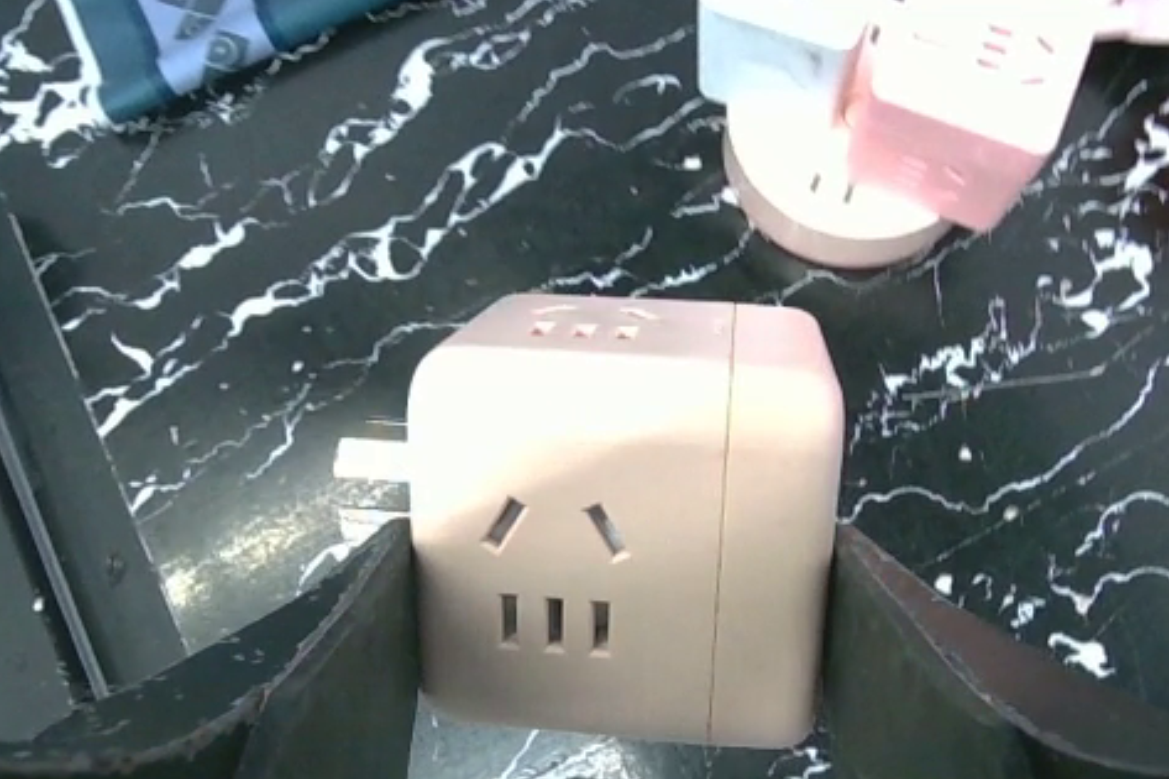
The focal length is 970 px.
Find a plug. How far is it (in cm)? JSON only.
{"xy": [628, 461], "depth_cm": 12.3}
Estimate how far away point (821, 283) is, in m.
0.375
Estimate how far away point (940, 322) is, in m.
0.369
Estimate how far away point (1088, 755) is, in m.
0.064
